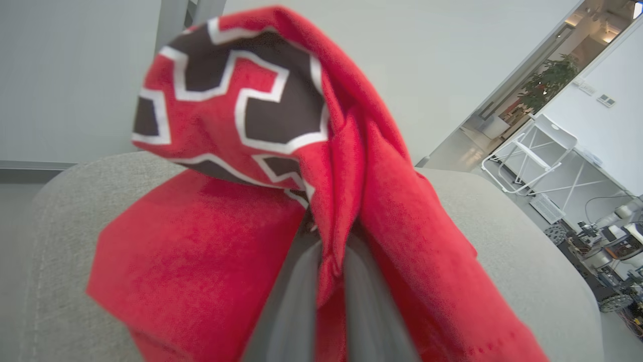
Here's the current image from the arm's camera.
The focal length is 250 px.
The camera sees the surface at [415, 97] at a depth of 78.1 cm.
The distance from the surface at [196, 15] to the surface at [145, 62] is 11.7 cm.
The estimated distance from the surface at [415, 97] to the surface at [564, 95] is 290.8 cm.
